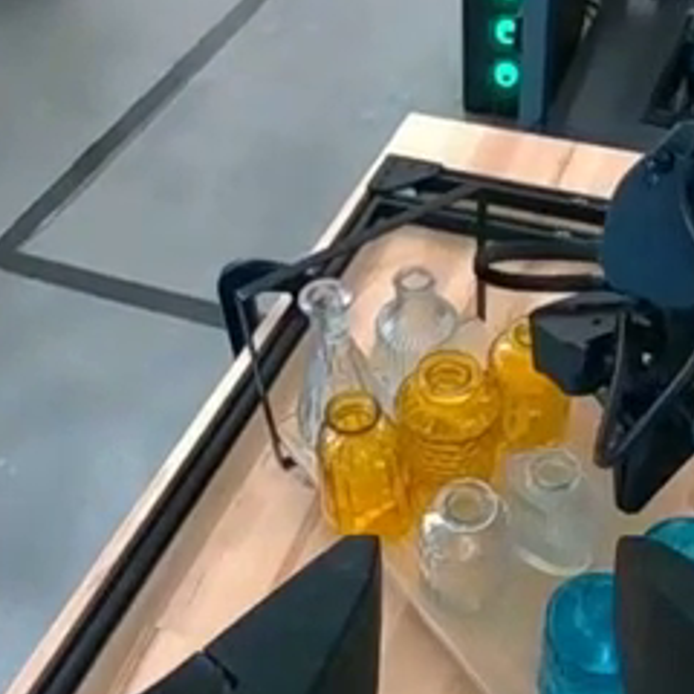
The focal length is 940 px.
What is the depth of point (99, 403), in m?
1.956
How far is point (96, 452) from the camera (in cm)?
187.2
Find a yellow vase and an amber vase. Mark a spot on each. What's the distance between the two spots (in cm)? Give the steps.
Yellow vase: at (357, 449), depth ≈ 58.2 cm
Amber vase: at (449, 409), depth ≈ 59.9 cm
Gap across the image ≈ 6.3 cm
Depth gap = 59.9 - 58.2 = 1.7 cm
Total distance = √(gap across the image² + depth gap²) = √(6.3² + 1.7²) = 6.5 cm
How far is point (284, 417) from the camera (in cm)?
78.1
